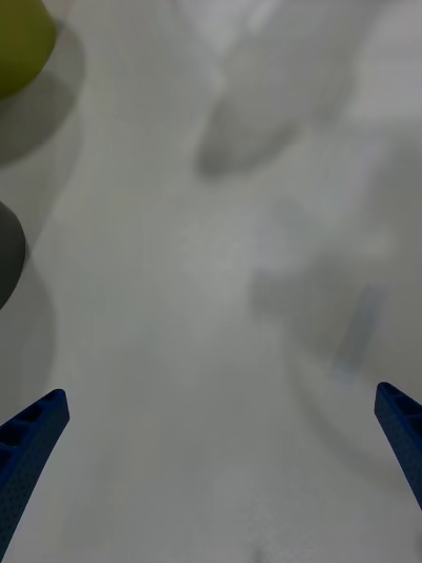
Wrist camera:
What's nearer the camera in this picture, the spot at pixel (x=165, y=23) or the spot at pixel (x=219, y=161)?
spot at pixel (x=219, y=161)
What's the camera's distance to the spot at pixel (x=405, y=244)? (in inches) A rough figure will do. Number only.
13
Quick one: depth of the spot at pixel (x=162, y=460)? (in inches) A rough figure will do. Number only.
13
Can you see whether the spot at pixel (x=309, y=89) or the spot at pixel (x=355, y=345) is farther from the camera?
spot at pixel (x=309, y=89)
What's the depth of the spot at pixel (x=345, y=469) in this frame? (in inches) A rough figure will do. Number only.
12
